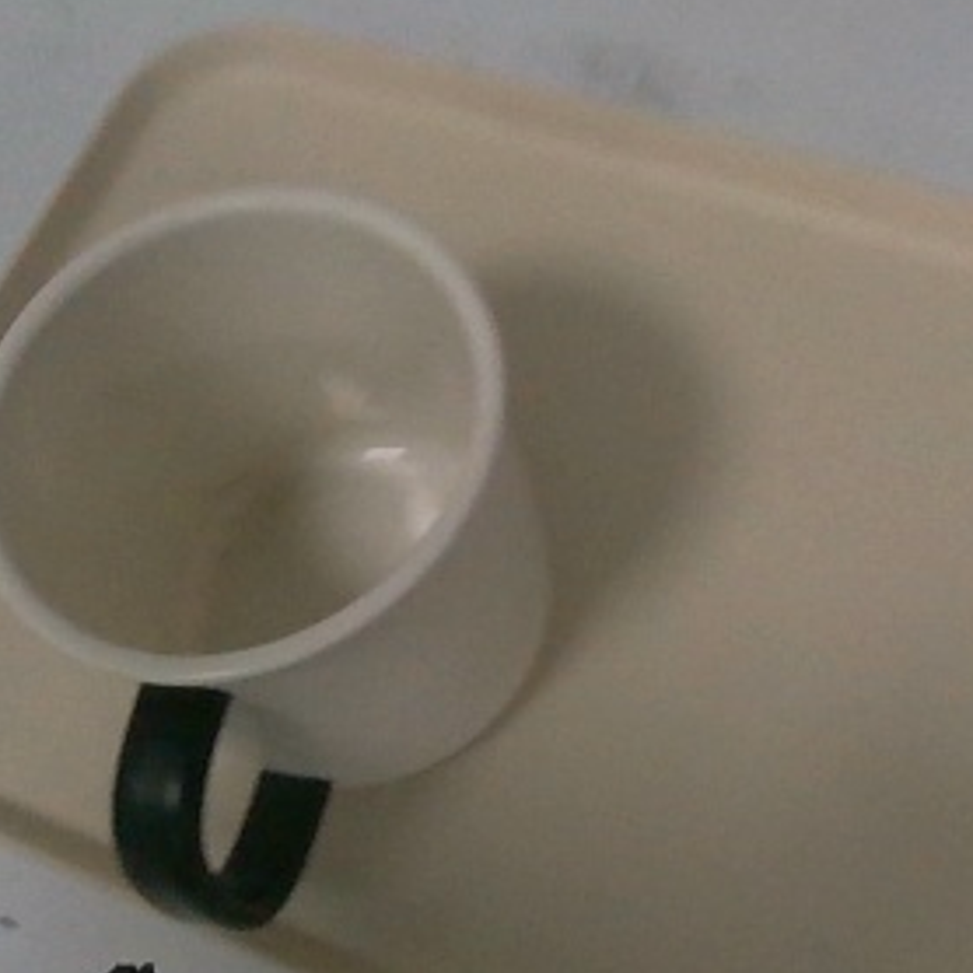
Input: Not the length, the width: how wide is the mug at (250, 495)? Measure in cm.
Output: 8.2 cm.
Input: From the image, estimate how long the mug at (250, 495) really is. Measure in cm.
Output: 11.6 cm.
Input: Straight-line distance, the handle at (162, 768) to the mug at (250, 495)? Measure in cm.
Output: 10.6 cm.
